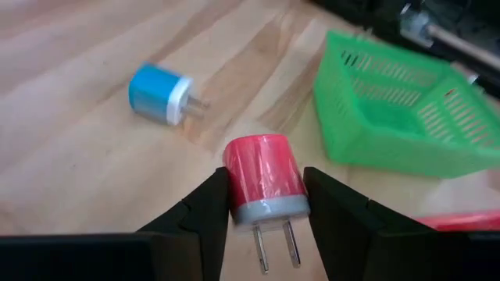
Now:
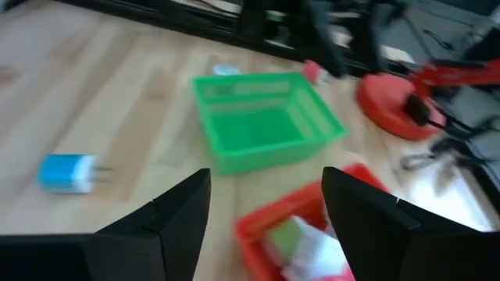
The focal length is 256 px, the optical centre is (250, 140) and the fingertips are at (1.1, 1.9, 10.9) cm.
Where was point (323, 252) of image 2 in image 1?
out of view
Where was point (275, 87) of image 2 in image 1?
[417, 75]
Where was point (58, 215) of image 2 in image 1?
[134, 143]
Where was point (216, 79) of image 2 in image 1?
[358, 43]
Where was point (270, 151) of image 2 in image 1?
[418, 144]
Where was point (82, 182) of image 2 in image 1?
[176, 109]
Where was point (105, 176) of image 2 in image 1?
[198, 111]
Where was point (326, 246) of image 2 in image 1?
out of view
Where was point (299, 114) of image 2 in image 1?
[437, 117]
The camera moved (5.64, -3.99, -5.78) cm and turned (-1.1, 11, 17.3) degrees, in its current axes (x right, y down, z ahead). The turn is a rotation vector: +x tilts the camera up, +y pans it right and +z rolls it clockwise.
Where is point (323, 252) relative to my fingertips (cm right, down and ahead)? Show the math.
Match in image 1: out of view, so can't triangulate
Depth ≈ 18.8 cm
Right of the camera ≈ 5.5 cm
Down from the camera ≈ 8.3 cm
Offset = (right, down, depth) − fingertips = (5.5, 8.3, 18.8) − (1.1, 1.9, 10.9) = (4.4, 6.4, 7.9) cm
If I closed now, would that point be between the fingertips? no
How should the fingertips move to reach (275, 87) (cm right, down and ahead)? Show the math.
Match in image 1: (417, 75)
Lens distortion: small
Corrected for the turn = (417, 75) rotated by (1.1, -11, -17.3) degrees = (331, 40)
Parallax in x = 331 − 275 = 56 px
Pixels from centre = 331 − 250 = 81 px
Depth = (focal length × move right − pixels from centre × move ahead) / parallax = (256 × 5.64 − 81 × (-5.78)) / 56 = (1443.84 − (-468.18)) / 56 = 1912.02 / 56 = 34.1 cm
Right of the camera = (x − centre x) × depth / focal length = (275 − 250) × 34.1 / 256 = 3.3 cm
Down from the camera = (y − centre y) × depth / focal length = (87 − 140) × 34.1 / 256 = -7.1 cm
Offset = (right, down, depth) − fingertips = (3.3, -7.1, 34.1) − (1.1, 1.9, 10.9) = (2.2, -9.0, 23.2) cm
If I closed now, would that point be between the fingertips? no
